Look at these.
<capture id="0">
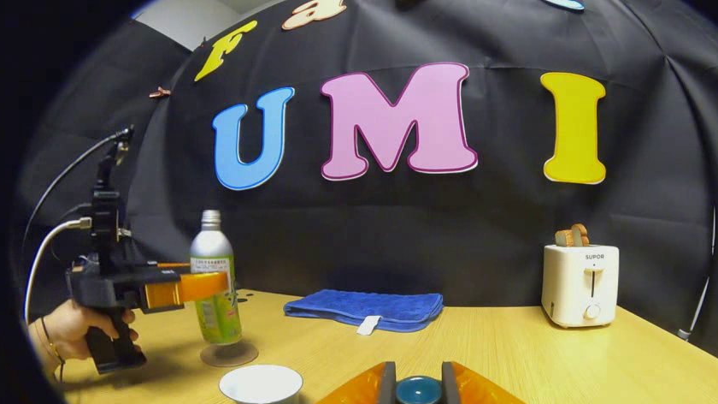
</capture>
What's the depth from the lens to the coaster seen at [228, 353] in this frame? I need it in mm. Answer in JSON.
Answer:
{"result_mm": 344}
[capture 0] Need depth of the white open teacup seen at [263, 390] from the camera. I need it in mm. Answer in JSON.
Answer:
{"result_mm": 196}
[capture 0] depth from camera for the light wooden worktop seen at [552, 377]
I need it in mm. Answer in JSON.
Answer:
{"result_mm": 192}
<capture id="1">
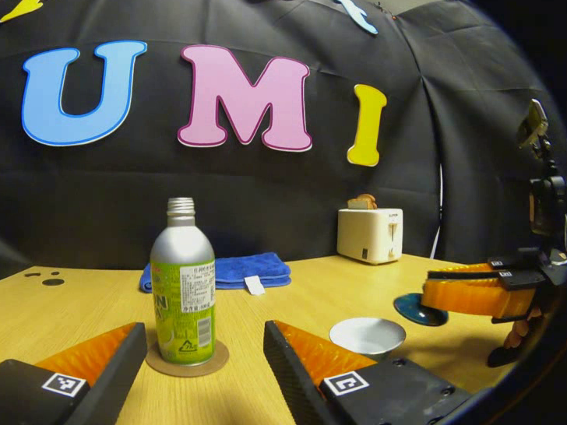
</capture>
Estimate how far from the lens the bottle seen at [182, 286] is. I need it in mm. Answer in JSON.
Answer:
{"result_mm": 195}
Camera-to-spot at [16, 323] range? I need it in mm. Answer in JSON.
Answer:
{"result_mm": 165}
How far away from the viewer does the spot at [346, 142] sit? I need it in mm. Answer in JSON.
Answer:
{"result_mm": 743}
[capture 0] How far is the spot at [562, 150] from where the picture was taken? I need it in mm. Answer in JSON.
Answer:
{"result_mm": 463}
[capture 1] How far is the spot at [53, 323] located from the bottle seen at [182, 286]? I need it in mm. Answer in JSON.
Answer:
{"result_mm": 257}
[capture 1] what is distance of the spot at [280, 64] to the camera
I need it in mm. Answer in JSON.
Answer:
{"result_mm": 591}
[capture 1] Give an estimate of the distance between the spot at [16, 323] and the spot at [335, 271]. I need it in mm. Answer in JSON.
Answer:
{"result_mm": 691}
